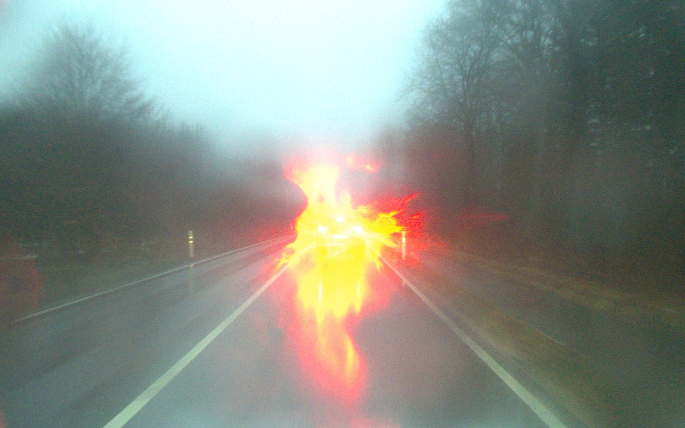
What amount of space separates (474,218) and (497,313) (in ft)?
100.0

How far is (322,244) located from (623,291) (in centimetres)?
990

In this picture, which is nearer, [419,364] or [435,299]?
[419,364]

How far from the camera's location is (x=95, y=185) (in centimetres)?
2941

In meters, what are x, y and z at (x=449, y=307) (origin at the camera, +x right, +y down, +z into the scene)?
(1.73, 1.44, 10.09)

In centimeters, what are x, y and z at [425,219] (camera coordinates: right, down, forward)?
(322, 20, 2413)

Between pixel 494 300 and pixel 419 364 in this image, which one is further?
pixel 494 300

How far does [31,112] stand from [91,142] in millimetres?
4110

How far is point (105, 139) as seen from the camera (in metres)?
30.7

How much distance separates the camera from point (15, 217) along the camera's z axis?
3091cm

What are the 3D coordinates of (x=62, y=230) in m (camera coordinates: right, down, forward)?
(-15.69, 0.88, 35.38)

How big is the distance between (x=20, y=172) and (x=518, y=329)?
91.8 feet

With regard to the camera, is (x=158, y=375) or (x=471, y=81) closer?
(x=158, y=375)

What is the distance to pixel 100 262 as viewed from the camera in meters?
28.5

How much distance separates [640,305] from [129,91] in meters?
27.7

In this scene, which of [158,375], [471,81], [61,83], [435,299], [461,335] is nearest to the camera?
[158,375]

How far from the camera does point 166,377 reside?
604 centimetres

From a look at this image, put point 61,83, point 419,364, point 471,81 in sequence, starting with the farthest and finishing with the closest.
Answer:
point 61,83 > point 471,81 > point 419,364

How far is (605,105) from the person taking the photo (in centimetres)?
2171

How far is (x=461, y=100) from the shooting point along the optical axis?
25.4 metres

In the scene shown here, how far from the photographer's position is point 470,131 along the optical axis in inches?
1700

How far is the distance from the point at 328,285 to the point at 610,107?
11518 millimetres

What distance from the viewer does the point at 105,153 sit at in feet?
98.0
